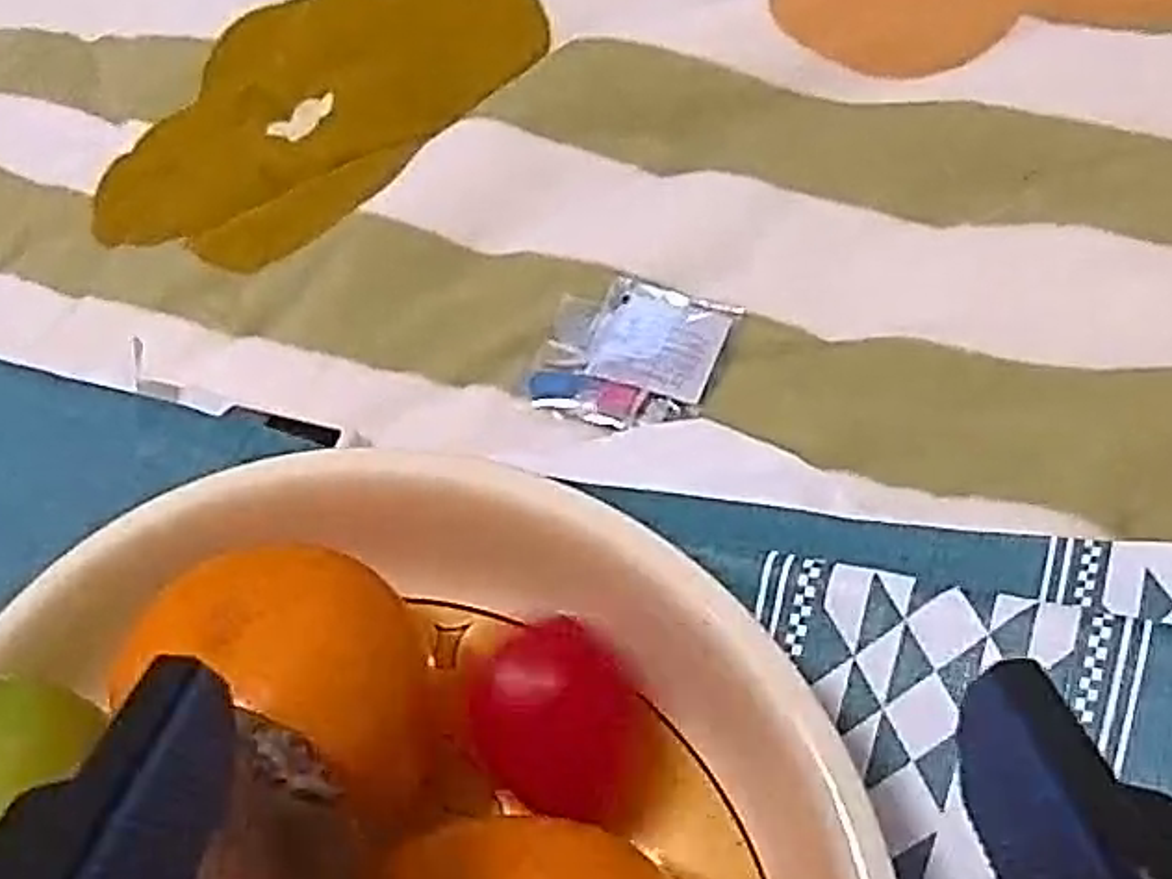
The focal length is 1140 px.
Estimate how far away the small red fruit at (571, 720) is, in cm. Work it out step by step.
Actual size: about 2.9 cm
Opposite edges: (464, 720), (642, 720)
Size in the image = 642 - 464 = 178 px
Distance = focal length * actual size / size in the image = 1140 * 2.9 / 178 = 18.6 cm
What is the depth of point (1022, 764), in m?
0.09
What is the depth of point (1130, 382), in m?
0.39
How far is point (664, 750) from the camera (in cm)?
18.3
